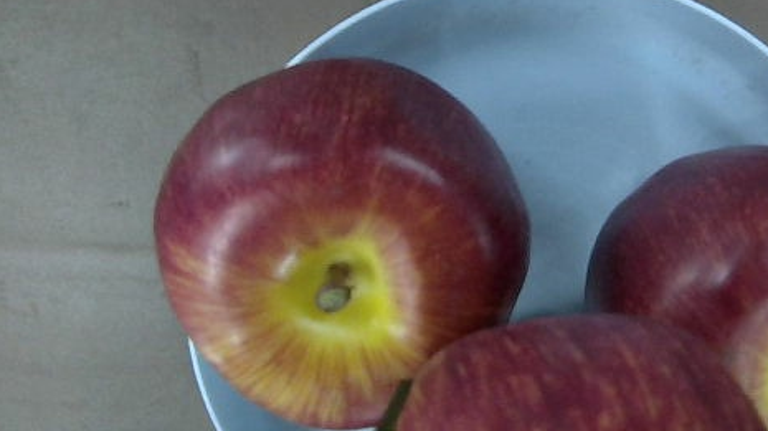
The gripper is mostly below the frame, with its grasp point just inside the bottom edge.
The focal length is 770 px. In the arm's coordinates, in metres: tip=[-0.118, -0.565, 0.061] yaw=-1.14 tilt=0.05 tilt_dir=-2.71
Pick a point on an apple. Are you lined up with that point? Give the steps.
Apple: at (341, 223)
Going straight down, the gripper lands at: (539, 312)
Gap right in the picture ≈ -0.040 m
Gap up in the picture ≈ 0.046 m
Picture right, in the arm's axes = (cos(yaw), sin(yaw)) = (cos(-1.14), sin(-1.14)) = (0.418, -0.909)
Picture up, in the arm's axes = (-sin(yaw), cos(yaw)) = (0.909, 0.418)
Move = gap right · picture right + gap up · picture up = -0.040 · (0.418, -0.909) + 0.046 · (0.909, 0.418) = (0.025, 0.056) m
New position = tip + move = (-0.118, -0.565) + (0.025, 0.056) = (-0.093, -0.509) m
Length of the move = √(0.025² + 0.056²) = 0.061 m
Lined up (within 0.02 m)? 0.061 ≥ 0.02, so no
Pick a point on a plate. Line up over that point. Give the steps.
Plate: at (602, 75)
Going straight down, the gripper lands at: (539, 312)
Gap right in the picture ≈ 0.017 m
Gap up in the picture ≈ 0.067 m
Picture right, in the arm's axes = (cos(yaw), sin(yaw)) = (cos(-1.14), sin(-1.14)) = (0.418, -0.909)
Picture up, in the arm's axes = (-sin(yaw), cos(yaw)) = (0.909, 0.418)
Move = gap right · picture right + gap up · picture up = 0.017 · (0.418, -0.909) + 0.067 · (0.909, 0.418) = (0.068, 0.013) m
New position = tip + move = (-0.118, -0.565) + (0.068, 0.013) = (-0.050, -0.552) m
Length of the move = √(0.068² + 0.013²) = 0.069 m
Lined up before moving (within 0.02 m)? 0.069 ≥ 0.02, so no
